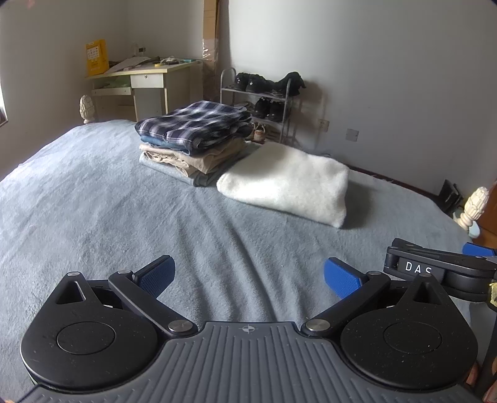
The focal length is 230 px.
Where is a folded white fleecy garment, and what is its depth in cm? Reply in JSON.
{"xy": [289, 183], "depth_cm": 51.9}
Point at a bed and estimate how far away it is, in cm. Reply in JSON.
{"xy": [93, 198], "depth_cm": 50.9}
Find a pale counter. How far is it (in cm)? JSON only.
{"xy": [146, 84], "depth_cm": 124.6}
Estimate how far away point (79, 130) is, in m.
0.841
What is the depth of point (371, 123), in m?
1.445
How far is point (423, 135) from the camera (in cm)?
132.5
